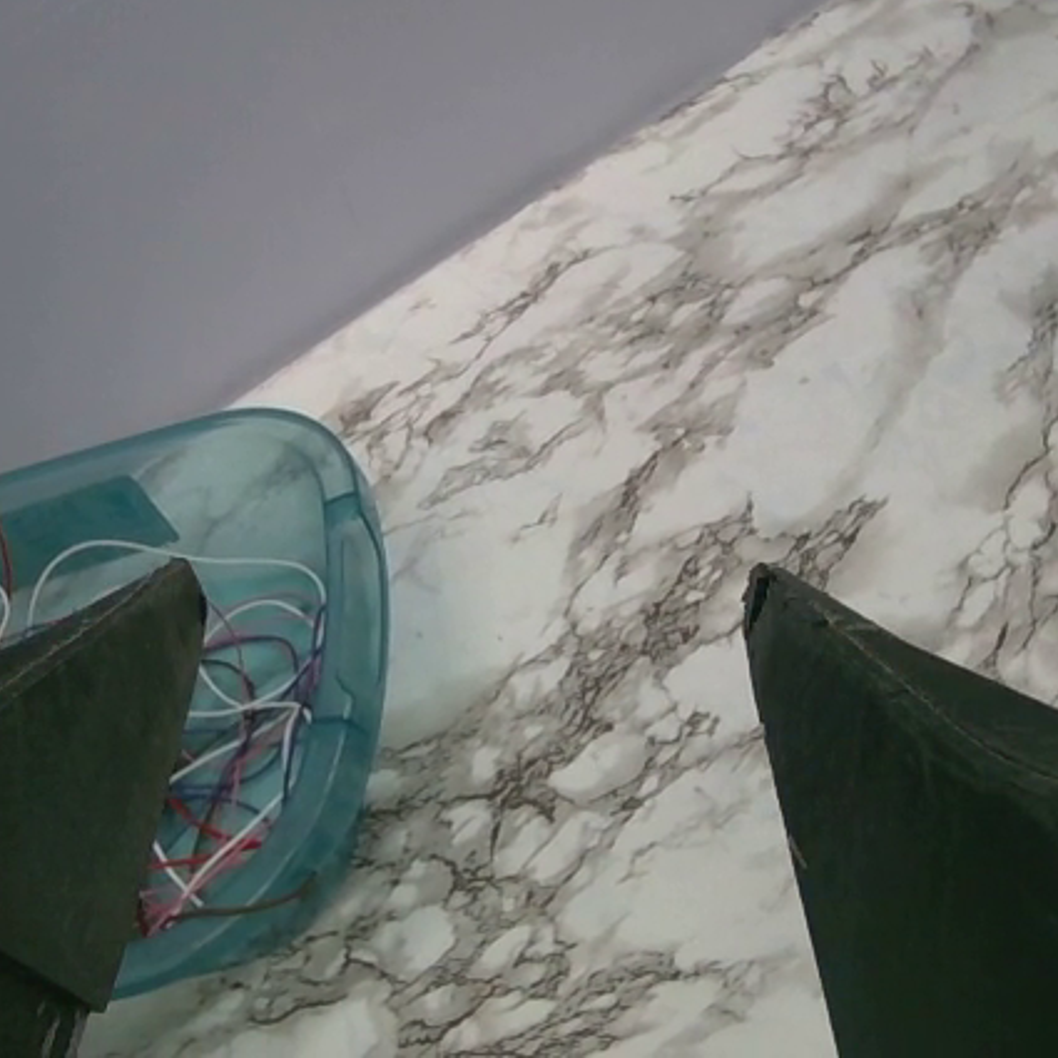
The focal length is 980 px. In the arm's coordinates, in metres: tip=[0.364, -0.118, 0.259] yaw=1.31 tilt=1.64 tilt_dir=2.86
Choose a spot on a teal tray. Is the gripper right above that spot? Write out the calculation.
Teal tray: pixel (237, 484)
Going straight down, the gripper lands at: (723, 1021)
Error right in the image ≈ -0.228 m
Error up in the image ≈ 0.291 m
Image right, in the arm's axes = (cos(yaw), sin(yaw)) = (cos(1.31), sin(1.31)) = (0.258, 0.966)
Image up, in the arm's axes = (-sin(yaw), cos(yaw)) = (-0.966, 0.258)
Move = error right · image right + error up · image up = -0.228 · (0.258, 0.966) + 0.291 · (-0.966, 0.258) = (-0.340, -0.145) m
New position = tip + move = (0.364, -0.118) + (-0.340, -0.145) = (0.024, -0.263) m
Length of the move = √((-0.340)² + (-0.145)²) = 0.370 m
Lined up (within 0.02 m)? 0.370 ≥ 0.02, so no
